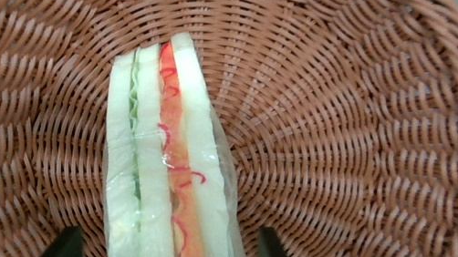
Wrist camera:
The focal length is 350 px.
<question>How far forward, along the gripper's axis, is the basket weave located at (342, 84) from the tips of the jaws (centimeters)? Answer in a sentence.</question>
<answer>Along the tool axis, the basket weave located at (342, 84) sits beyond the tool tip by 6 cm.</answer>
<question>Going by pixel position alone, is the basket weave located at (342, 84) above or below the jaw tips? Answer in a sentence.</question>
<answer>The basket weave located at (342, 84) appears above the jaw tips in the picture.</answer>
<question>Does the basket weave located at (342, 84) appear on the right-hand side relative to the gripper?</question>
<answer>yep</answer>
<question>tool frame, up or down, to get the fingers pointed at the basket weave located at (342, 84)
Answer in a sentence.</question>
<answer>In the tool frame, pointing straight at the basket weave located at (342, 84) requires the gripper to move up.</answer>
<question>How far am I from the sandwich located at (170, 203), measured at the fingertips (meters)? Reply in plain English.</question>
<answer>Straight-line range from the fingertips to the sandwich located at (170, 203): 0.03 m.</answer>
